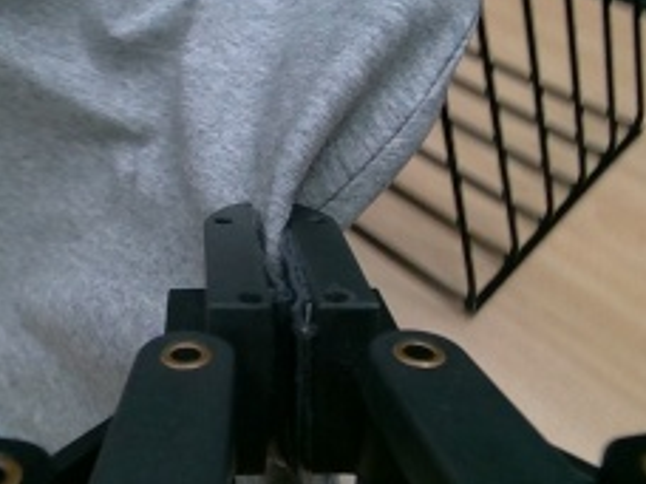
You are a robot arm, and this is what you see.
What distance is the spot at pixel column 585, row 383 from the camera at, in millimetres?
250 mm
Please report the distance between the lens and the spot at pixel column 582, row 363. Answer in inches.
10.0 in
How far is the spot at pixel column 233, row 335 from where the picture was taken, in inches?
3.1 in
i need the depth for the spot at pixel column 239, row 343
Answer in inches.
3.1 in
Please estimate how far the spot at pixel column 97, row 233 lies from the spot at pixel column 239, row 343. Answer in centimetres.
11.4 cm
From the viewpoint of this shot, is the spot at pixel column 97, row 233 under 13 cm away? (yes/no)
no
